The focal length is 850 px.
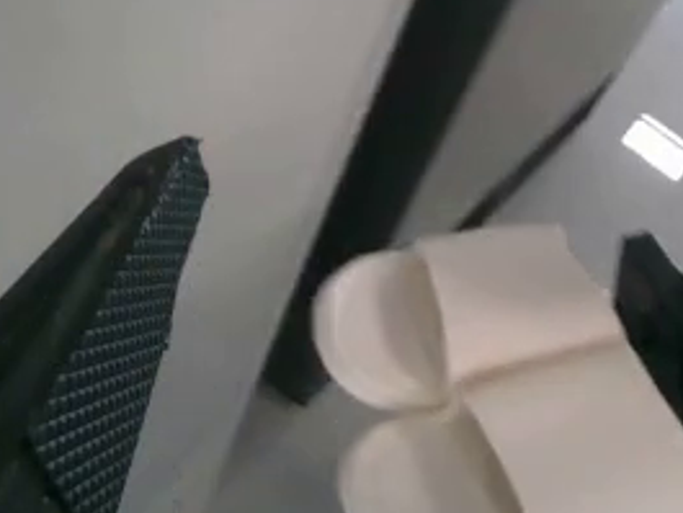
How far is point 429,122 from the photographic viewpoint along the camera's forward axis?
0.641 metres

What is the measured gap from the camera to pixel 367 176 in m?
0.683

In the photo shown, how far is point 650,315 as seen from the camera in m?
0.370

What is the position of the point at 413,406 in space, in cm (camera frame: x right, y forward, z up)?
(3.3, 38.3, -6.7)

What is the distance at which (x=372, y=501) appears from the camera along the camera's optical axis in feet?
1.147

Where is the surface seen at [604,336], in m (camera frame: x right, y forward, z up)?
(0.116, 0.363, -0.035)

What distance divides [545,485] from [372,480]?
0.073m

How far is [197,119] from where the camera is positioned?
13.81 inches

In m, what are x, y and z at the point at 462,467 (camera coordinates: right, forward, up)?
(0.052, 0.361, -0.089)

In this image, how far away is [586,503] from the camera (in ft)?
1.043

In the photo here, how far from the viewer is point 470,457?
1.188ft

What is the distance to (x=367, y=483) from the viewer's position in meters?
0.354

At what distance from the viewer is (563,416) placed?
1.102ft
